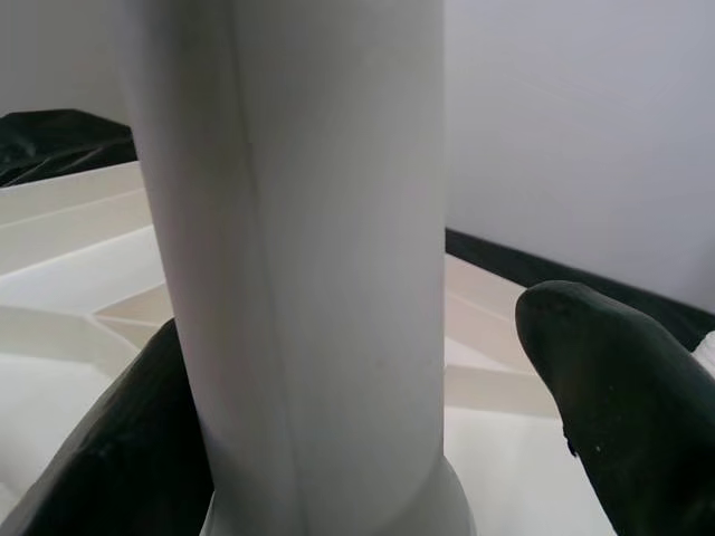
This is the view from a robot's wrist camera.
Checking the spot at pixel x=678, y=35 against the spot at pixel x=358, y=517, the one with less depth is the spot at pixel x=358, y=517.
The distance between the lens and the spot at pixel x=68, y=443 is 5.9 centimetres.
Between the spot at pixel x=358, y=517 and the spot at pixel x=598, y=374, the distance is 4.3 centimetres.
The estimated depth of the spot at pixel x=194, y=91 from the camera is 5.3 centimetres.
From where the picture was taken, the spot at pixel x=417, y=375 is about 6.9 centimetres away.
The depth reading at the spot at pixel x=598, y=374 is 7.2 centimetres.
